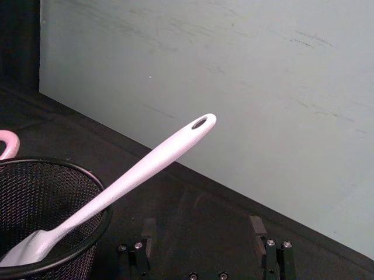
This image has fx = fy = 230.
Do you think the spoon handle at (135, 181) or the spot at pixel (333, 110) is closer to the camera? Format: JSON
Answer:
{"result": "spoon handle at (135, 181)"}
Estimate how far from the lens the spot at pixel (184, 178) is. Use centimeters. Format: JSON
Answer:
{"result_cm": 37.7}
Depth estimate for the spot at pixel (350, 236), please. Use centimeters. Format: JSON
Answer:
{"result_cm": 68.3}
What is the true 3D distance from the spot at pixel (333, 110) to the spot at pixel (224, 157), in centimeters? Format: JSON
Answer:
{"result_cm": 31.8}
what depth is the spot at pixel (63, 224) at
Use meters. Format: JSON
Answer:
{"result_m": 0.154}
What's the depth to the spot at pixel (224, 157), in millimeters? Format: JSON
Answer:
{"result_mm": 719}
